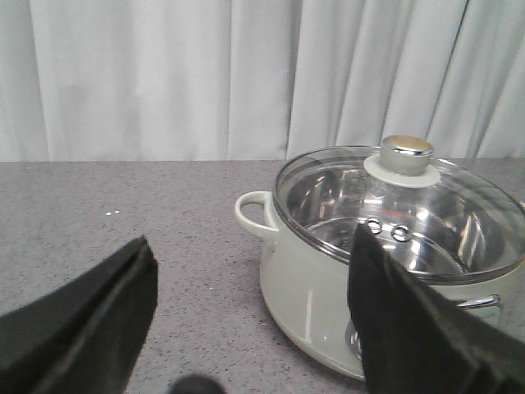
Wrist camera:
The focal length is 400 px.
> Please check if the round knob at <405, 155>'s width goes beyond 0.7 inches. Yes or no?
Yes.
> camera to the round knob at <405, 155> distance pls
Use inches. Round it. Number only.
14
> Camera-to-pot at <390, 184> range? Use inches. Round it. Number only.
14
